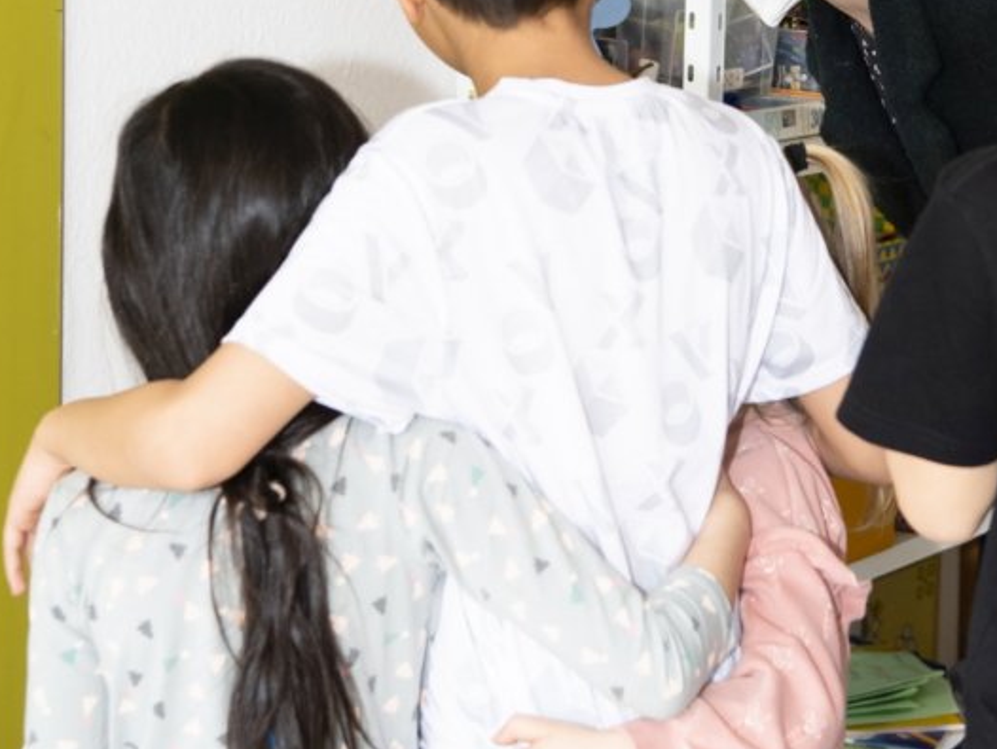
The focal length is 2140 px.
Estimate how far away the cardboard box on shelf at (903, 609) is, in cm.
284.0
